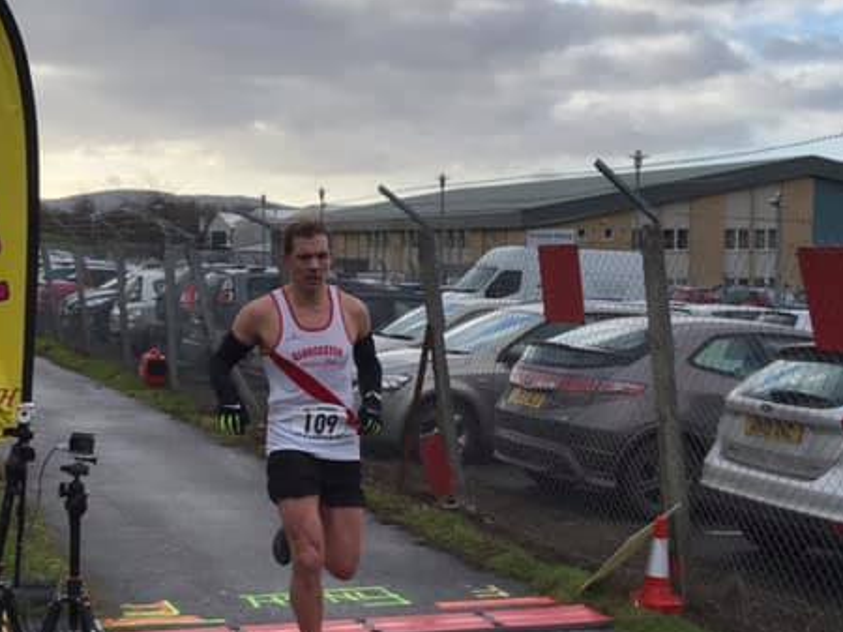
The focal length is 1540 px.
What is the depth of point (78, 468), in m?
4.578
